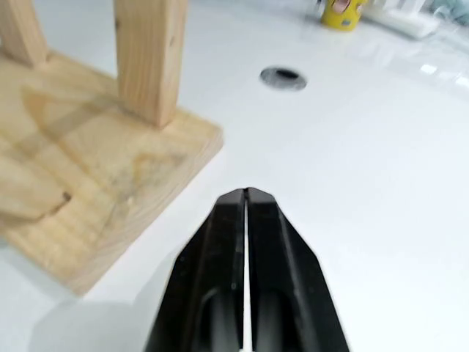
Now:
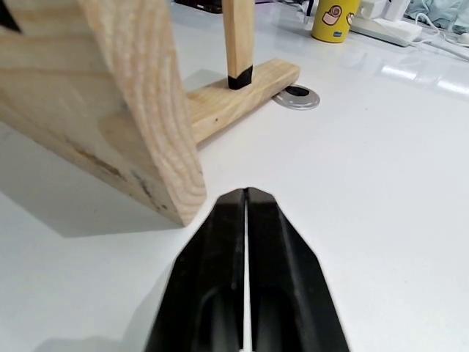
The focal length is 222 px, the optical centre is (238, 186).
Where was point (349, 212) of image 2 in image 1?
[302, 183]
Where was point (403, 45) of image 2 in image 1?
[417, 39]
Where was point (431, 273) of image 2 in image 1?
[362, 240]
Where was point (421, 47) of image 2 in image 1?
[436, 42]
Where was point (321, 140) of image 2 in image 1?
[297, 121]
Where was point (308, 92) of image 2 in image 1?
[297, 74]
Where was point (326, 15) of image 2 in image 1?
[335, 4]
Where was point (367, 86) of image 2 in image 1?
[362, 75]
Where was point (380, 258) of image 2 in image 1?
[317, 223]
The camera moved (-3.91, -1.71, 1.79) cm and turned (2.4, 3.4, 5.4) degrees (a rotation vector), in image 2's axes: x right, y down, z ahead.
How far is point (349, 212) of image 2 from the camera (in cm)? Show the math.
Match in image 1: (302, 183)
Lens distortion: small
Without the rotation = (302, 183) rotated by (-2.4, -3.4, -5.4) degrees = (288, 187)
Shift in x = 288 − 349 = -61 px
Pixels from centre = 288 − 238 = 50 px
Depth = (focal length × move right − pixels from centre × move ahead) / shift = (222 × (-3.91) − 50 × 1.79) / (-61) = (-868.02 − 89.5) / (-61) = -957.52 / (-61) = 15.7 cm
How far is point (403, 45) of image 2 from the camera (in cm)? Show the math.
Match in image 1: (417, 39)
Lens distortion: small
Without the rotation = (417, 39) rotated by (-2.4, -3.4, -5.4) degrees = (379, 43)
Shift in x = 379 − 403 = -24 px
Pixels from centre = 379 − 238 = 141 px
Depth = (focal length × move right − pixels from centre × move ahead) / shift = (222 × (-3.91) − 141 × 1.79) / (-24) = (-868.02 − 252.39) / (-24) = -1120.41 / (-24) = 46.7 cm
